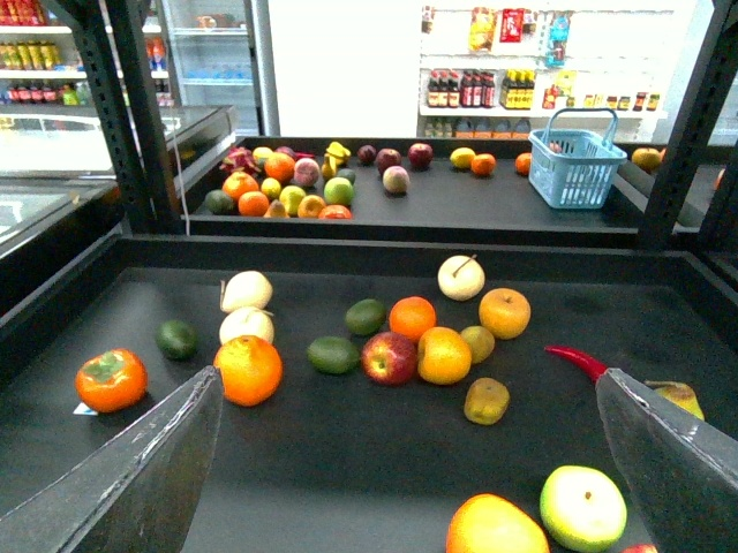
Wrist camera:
Q: What's the distance between the round yellow-orange fruit located at 444,356 and the shelf located at 345,462?
A: 207 millimeters
Q: What is the distance between the point at 215,153 and the apple located at 390,358, measured point to point?
A: 1267 millimeters
Q: I need to know which is nearer the camera, the shelf located at 345,462 or the round yellow-orange fruit located at 444,356.
A: the shelf
Q: The point at 215,153 and the point at 36,454: which one is nearer to the camera?
A: the point at 36,454
Q: Estimate depth: the apple located at 390,358.
A: 675 millimeters
Q: Depth-wise, which is further back, the point at 391,278 or the point at 592,322?
A: the point at 391,278
